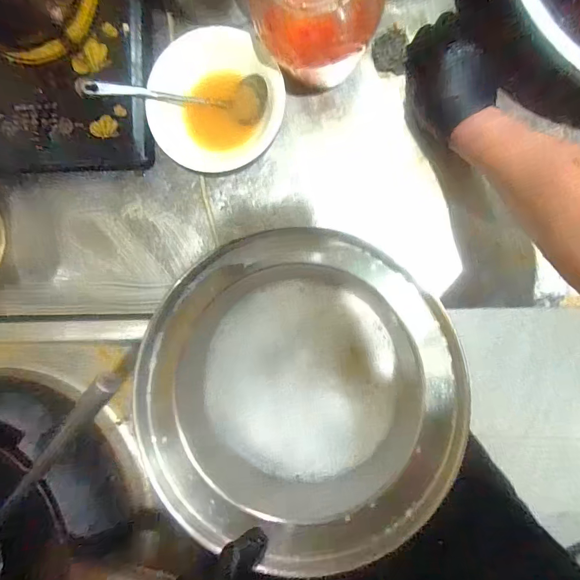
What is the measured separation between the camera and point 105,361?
58.5 cm

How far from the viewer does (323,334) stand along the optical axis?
0.448 m

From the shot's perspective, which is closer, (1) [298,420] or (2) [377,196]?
(1) [298,420]

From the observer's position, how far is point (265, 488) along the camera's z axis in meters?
0.432

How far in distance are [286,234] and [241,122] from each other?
0.193m

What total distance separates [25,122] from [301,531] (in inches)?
22.31

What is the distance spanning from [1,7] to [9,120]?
0.125 metres

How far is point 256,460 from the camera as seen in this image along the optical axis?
0.439 metres

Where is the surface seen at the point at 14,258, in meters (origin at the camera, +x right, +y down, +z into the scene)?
(-0.404, -0.047, 0.570)

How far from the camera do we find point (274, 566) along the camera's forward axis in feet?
1.076

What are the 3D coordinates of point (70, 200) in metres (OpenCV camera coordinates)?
(-0.308, -0.126, 0.545)

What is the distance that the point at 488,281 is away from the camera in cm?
49.8

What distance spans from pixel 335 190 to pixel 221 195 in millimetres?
153

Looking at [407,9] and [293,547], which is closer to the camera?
[293,547]

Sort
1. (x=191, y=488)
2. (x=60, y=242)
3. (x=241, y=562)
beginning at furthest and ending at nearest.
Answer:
1. (x=60, y=242)
2. (x=191, y=488)
3. (x=241, y=562)

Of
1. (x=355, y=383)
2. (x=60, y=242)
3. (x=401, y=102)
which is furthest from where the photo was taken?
(x=60, y=242)

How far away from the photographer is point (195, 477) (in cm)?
36.8

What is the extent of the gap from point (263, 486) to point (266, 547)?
9.9 cm

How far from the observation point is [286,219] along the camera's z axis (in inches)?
20.20

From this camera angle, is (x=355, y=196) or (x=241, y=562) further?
(x=355, y=196)

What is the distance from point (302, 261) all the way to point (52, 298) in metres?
0.424

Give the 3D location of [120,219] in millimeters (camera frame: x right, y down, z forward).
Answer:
(-238, -99, 544)

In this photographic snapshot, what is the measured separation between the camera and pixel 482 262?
49.7cm
